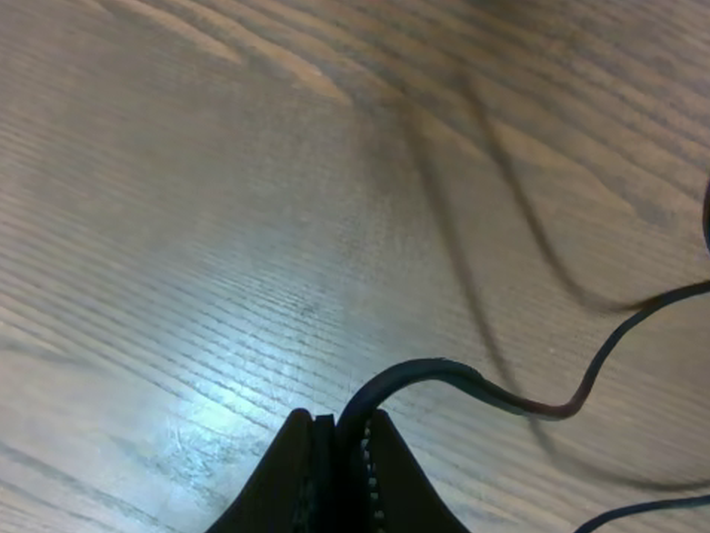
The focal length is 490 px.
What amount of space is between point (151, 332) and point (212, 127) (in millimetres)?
116

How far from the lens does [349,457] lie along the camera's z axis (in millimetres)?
84

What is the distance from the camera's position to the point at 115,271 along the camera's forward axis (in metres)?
0.26

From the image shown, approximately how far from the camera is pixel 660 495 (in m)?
0.27

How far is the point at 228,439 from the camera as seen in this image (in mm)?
266

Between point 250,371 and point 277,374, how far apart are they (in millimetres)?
15

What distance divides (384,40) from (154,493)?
0.28 m

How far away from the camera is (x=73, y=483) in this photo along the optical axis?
0.876 feet

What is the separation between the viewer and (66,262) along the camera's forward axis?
0.839 feet

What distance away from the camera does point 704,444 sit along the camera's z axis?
27.2 cm

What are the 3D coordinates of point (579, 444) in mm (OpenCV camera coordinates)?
(124, 99, 270)

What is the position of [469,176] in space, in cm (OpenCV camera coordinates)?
(6.0, -4.7, 25.6)

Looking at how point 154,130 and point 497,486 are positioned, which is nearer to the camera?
point 154,130

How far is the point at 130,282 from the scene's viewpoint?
10.13 inches

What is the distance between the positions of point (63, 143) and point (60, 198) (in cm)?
2.9

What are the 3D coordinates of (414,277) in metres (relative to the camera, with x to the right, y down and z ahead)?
(0.031, 0.006, 0.260)

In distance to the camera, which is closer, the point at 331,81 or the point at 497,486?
the point at 331,81

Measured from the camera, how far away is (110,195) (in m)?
0.25

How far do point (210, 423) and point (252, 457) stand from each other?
0.03 meters

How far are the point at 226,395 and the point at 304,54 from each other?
0.613 feet
